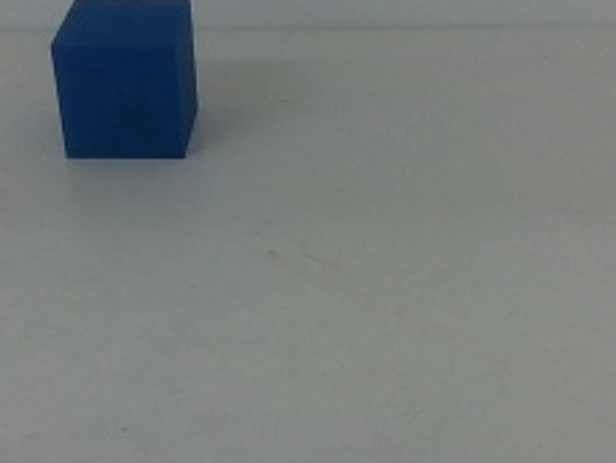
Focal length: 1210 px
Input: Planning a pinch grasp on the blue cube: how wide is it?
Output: 57 millimetres
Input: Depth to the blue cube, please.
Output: 489 millimetres
